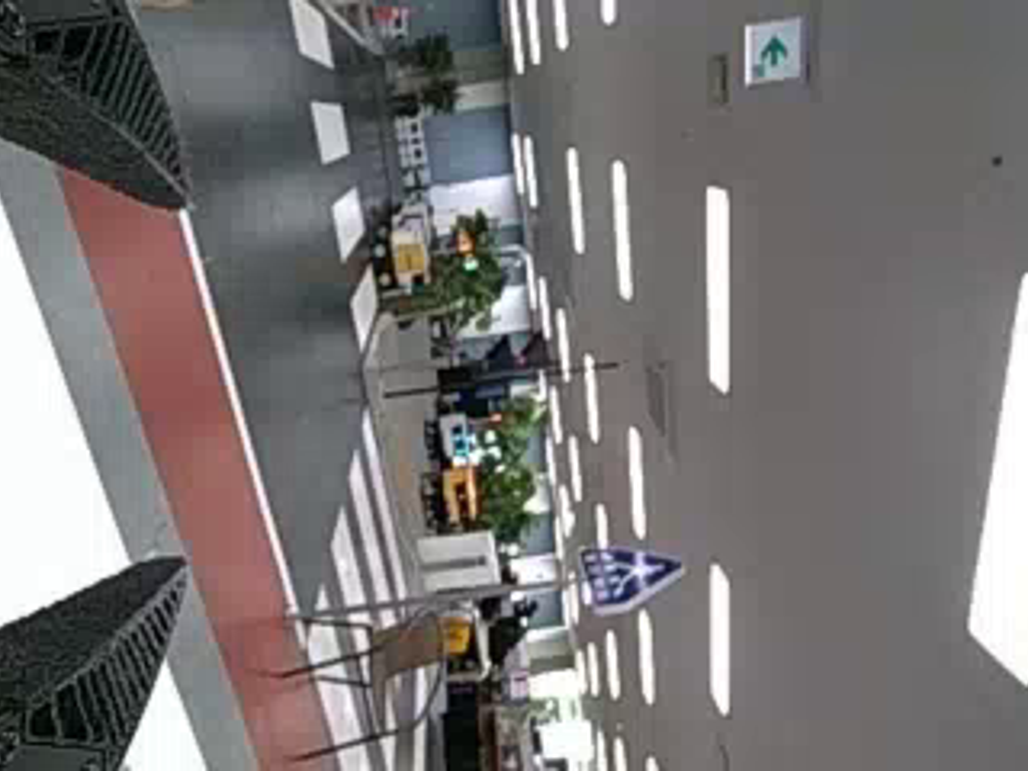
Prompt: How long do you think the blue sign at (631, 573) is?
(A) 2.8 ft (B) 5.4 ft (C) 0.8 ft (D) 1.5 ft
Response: (D) 1.5 ft

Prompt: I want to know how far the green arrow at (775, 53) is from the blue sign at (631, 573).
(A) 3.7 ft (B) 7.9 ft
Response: (B) 7.9 ft

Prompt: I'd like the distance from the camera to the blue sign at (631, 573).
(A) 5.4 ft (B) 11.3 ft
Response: (B) 11.3 ft

